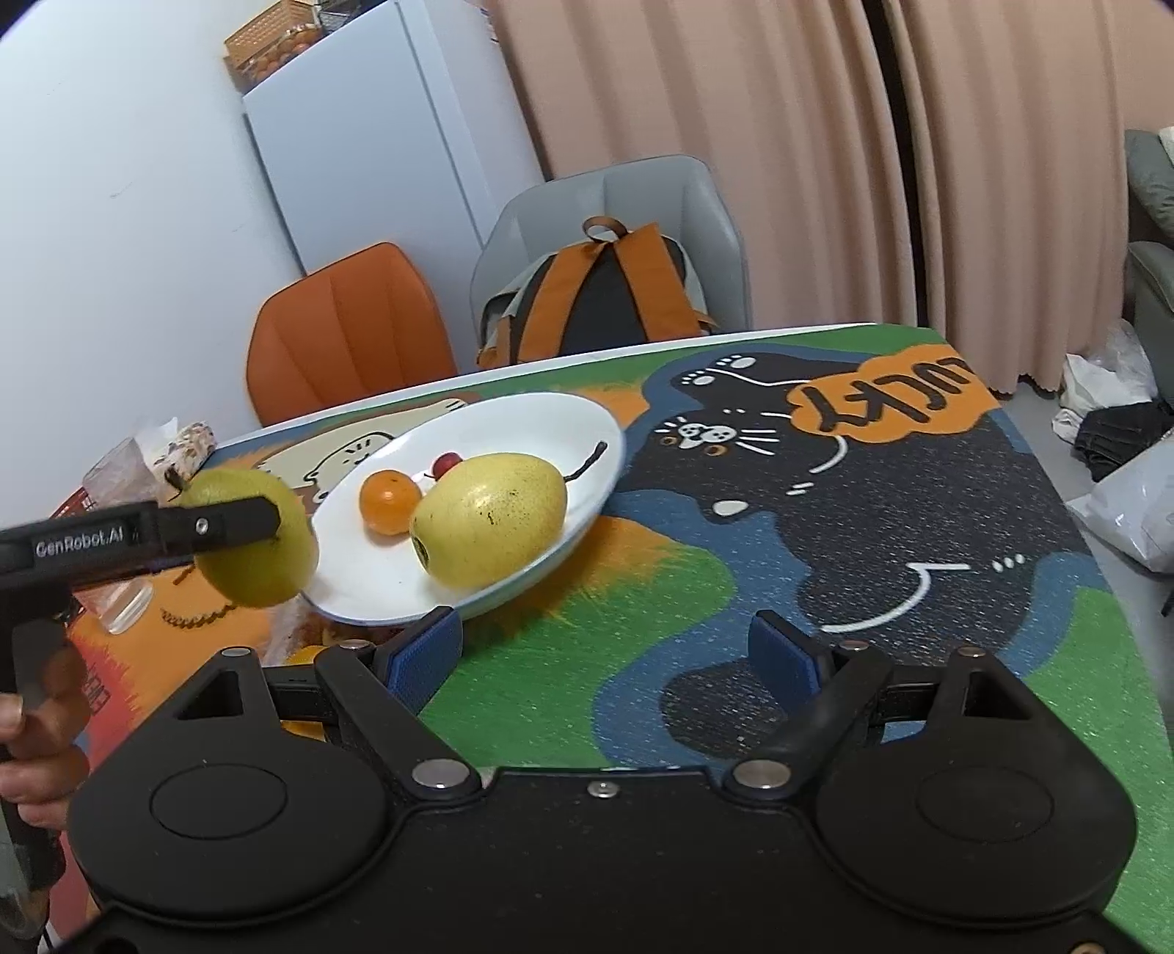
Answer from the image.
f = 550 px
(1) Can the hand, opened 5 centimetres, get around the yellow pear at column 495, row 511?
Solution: nope
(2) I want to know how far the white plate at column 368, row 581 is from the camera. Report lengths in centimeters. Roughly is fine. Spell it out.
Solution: twenty-nine centimetres
